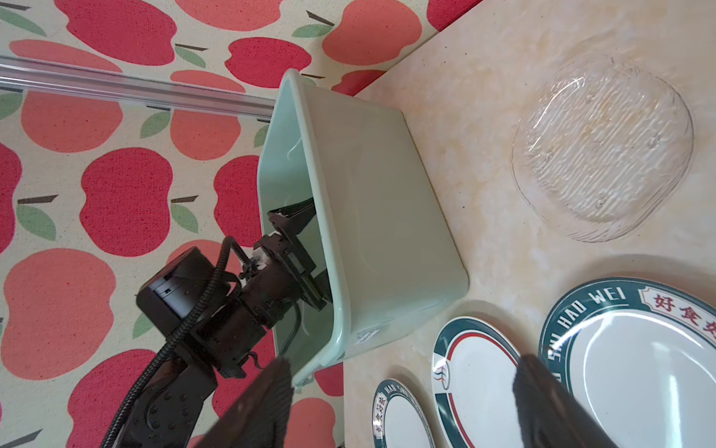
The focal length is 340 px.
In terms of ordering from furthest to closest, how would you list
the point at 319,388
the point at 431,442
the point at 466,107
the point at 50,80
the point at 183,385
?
the point at 319,388 > the point at 50,80 > the point at 431,442 > the point at 466,107 > the point at 183,385

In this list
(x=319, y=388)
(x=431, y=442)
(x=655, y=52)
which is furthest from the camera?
(x=319, y=388)

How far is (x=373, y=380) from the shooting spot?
66.3 cm

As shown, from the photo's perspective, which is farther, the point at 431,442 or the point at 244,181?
the point at 244,181

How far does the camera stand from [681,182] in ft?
0.724

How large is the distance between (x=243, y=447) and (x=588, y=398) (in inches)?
13.04

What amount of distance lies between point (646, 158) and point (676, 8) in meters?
0.110

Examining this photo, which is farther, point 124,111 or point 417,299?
point 124,111

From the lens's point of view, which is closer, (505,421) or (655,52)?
(655,52)

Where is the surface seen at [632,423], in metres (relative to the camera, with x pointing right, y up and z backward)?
(0.223, -0.151, -0.263)

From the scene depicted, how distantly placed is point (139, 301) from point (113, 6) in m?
0.372

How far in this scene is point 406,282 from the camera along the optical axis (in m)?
0.380

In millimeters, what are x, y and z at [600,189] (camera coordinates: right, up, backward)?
(219, 29, -273)

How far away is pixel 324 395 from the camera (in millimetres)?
839

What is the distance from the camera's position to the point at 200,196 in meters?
0.728

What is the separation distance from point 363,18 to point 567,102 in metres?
0.309

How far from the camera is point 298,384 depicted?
0.438 metres

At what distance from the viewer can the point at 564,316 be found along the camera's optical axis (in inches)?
11.79

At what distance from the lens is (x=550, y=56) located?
1.001ft

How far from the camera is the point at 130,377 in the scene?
0.676 meters

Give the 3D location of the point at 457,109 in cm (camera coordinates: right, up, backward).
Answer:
(13.7, 14.7, -43.2)

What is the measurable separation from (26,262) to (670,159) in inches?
33.86

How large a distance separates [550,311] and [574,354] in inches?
1.59
